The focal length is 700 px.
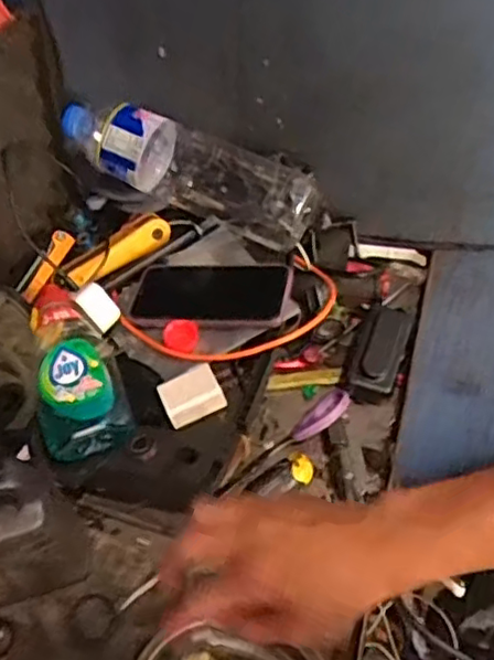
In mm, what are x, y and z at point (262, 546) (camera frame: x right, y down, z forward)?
(9, 135, 438)

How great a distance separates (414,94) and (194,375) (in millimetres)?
365

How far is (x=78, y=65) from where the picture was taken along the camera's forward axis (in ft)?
2.448

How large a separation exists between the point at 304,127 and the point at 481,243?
23.1 centimetres

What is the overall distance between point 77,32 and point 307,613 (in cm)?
60.3

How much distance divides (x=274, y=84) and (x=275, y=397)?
314 millimetres

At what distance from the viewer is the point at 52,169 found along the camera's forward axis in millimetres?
746

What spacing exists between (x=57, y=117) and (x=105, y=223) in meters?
0.124

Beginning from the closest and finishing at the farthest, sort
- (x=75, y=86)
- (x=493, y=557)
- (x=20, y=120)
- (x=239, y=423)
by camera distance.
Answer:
(x=493, y=557), (x=239, y=423), (x=20, y=120), (x=75, y=86)

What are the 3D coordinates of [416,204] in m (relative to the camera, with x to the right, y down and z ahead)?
(0.185, -0.138, 0.784)

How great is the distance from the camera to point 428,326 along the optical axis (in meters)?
0.900

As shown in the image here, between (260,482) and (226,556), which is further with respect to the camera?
(260,482)

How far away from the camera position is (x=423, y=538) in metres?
0.433

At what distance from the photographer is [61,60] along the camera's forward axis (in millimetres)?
740

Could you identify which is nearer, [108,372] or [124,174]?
[108,372]

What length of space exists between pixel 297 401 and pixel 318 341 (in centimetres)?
7.1

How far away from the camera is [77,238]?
77.1cm

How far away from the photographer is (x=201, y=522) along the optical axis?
1.548 ft

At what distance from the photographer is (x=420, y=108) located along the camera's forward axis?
72.1 cm

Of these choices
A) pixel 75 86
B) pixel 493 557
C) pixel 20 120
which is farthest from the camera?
pixel 75 86

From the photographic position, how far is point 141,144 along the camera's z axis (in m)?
0.682

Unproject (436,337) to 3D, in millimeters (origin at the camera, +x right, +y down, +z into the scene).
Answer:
(241, 9, 913)

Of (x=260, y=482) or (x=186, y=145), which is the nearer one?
(x=260, y=482)
